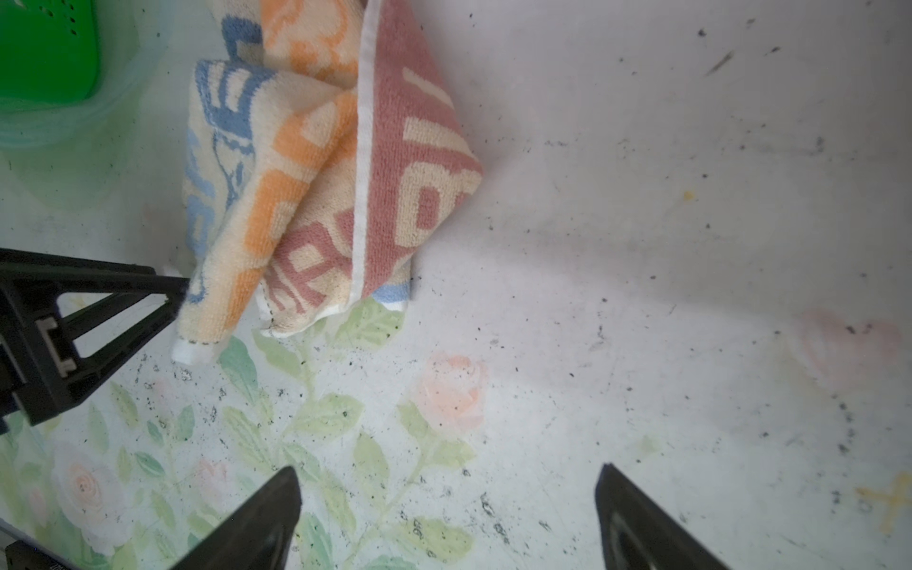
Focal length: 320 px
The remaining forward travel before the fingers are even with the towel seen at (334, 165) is 8.3 centimeters.
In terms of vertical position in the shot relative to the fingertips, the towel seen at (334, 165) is further up.
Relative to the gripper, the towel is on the left.
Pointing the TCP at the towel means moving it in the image up.
